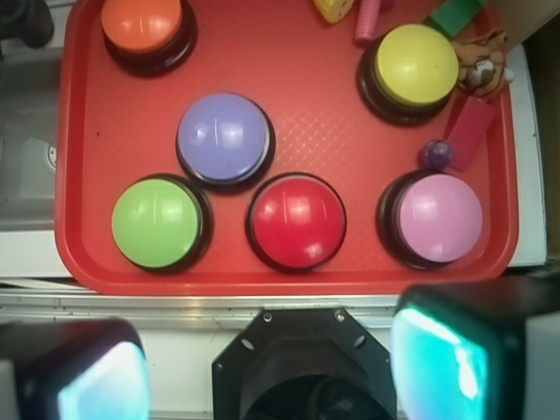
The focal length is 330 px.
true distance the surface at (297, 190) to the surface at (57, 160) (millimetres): 216
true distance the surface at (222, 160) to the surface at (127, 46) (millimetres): 128
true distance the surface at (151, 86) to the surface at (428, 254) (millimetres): 284
